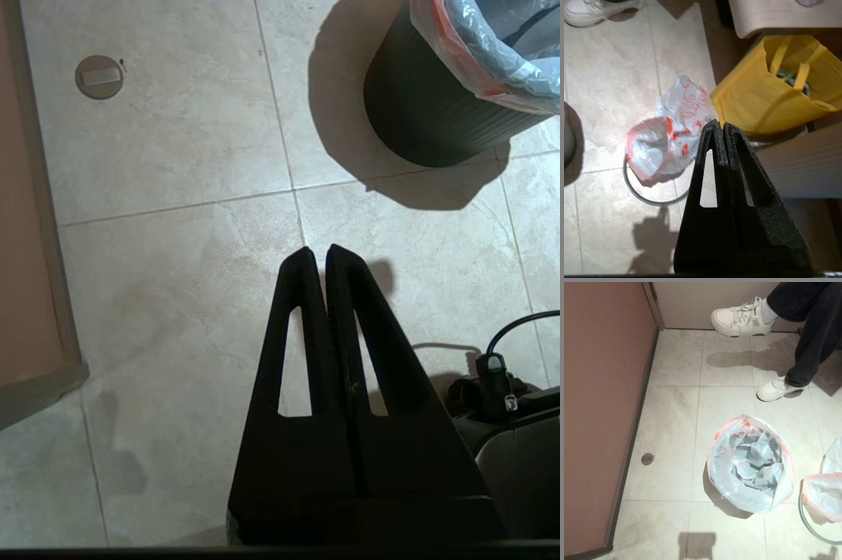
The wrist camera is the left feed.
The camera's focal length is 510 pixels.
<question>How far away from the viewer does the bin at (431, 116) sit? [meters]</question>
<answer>Around 0.586 meters.</answer>
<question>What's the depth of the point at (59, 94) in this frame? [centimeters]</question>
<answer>Around 64.6 centimeters.</answer>
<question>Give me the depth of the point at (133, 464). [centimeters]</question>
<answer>Around 61.7 centimeters.</answer>
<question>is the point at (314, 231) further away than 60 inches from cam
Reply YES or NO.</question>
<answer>NO.</answer>
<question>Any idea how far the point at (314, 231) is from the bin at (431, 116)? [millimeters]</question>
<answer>Around 203 millimeters.</answer>
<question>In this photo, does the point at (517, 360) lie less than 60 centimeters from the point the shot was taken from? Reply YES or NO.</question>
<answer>NO.</answer>
